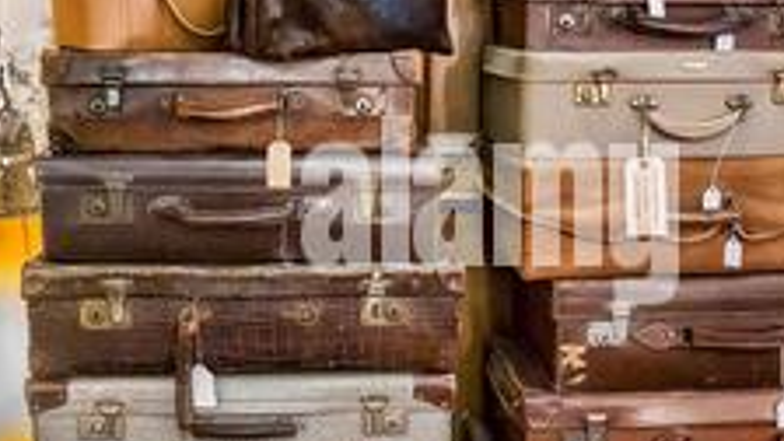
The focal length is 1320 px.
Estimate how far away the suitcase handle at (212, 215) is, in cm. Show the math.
Edge pixels: (147, 211), (291, 215)
True span ≈ 23.3 cm
Apparent span = √((291 − 147)² + (215 − 211)²) = 144 px
Distance from the camera = focal length × true span ÷ apparent span = 1320 × 23.3 ÷ 144 = 213.6 cm
